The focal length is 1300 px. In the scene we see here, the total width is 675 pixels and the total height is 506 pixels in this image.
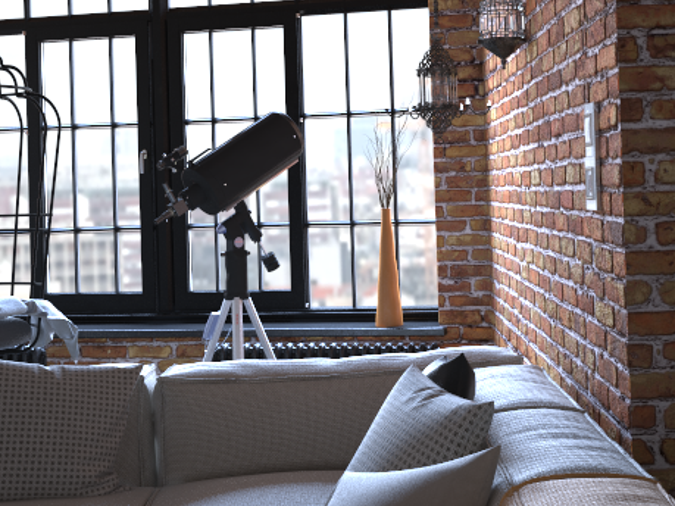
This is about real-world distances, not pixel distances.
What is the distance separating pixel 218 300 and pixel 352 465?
3627 mm

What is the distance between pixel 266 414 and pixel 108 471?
17.1 inches

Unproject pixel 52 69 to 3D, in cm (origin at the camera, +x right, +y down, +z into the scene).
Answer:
(-939, -608, 4378)

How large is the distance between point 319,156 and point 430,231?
178 inches

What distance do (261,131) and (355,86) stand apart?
3926 centimetres

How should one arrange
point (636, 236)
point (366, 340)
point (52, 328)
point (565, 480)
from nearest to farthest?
point (565, 480) → point (636, 236) → point (52, 328) → point (366, 340)

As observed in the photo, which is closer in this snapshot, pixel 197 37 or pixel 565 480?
pixel 565 480

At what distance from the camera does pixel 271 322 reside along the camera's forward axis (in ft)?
20.6

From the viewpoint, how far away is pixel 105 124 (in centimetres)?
658

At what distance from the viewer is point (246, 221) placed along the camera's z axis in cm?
526

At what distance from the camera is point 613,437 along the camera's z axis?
9.80 ft

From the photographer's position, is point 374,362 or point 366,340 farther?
point 366,340

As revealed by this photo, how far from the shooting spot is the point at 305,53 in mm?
44190

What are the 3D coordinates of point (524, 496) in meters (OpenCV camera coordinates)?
(0.31, 0.40, 2.19)

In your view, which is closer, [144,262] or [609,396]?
[609,396]

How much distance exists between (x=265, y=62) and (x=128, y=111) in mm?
4819

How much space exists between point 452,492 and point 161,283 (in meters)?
4.33

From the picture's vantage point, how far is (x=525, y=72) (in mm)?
4254

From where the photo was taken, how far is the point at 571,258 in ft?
11.5

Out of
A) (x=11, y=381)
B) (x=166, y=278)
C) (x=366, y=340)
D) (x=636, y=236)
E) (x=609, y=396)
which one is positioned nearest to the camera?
(x=636, y=236)

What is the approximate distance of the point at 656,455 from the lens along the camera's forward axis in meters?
2.80

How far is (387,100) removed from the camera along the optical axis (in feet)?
144

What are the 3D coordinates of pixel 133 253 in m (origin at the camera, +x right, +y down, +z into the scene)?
(-6.76, -0.01, 44.36)
